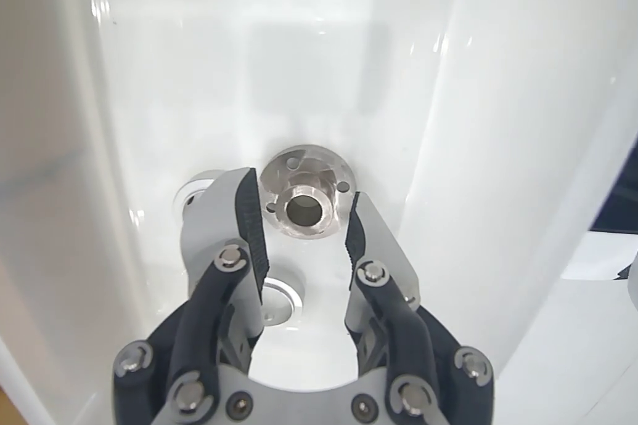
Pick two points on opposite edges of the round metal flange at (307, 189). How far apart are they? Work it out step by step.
Actual span ≈ 4.7 cm
Opposite edges: (305, 144), (310, 238)
Apparent span = √((310 - 305)² + (238 - 144)²) = 94 px
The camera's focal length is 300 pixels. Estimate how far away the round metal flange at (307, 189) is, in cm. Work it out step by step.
Distance = focal length · actual span / apparent span = 300 · 4.7 / 94 = 15.0 cm
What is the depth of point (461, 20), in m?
0.128
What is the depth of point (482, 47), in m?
0.132
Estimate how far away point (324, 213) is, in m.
0.141
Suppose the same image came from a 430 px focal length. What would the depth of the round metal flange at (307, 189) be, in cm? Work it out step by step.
Distance = focal length · actual span / apparent span = 430 · 4.7 / 94 = 21.5 cm
